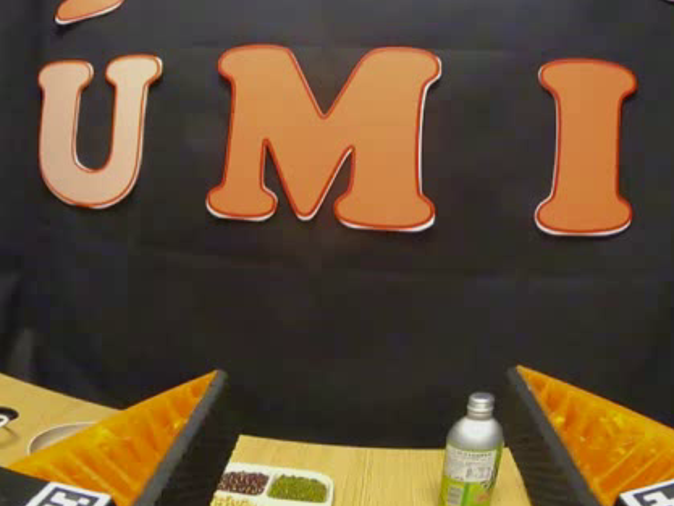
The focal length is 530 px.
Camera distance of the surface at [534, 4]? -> roughly 76.1 cm
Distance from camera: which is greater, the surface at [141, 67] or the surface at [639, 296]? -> the surface at [141, 67]
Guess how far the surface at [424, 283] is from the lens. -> roughly 82.1 cm
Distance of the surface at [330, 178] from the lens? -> roughly 83.5 cm
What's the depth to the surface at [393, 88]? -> roughly 80.3 cm
